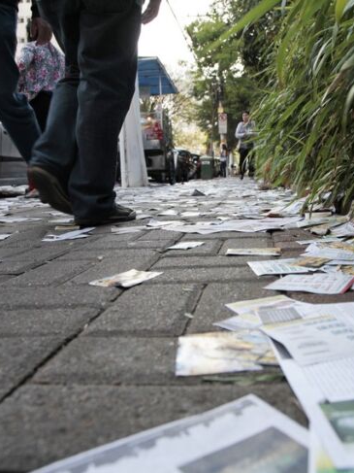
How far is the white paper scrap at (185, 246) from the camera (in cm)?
193.4
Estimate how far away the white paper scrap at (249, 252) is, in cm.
173.1
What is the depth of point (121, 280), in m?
1.387
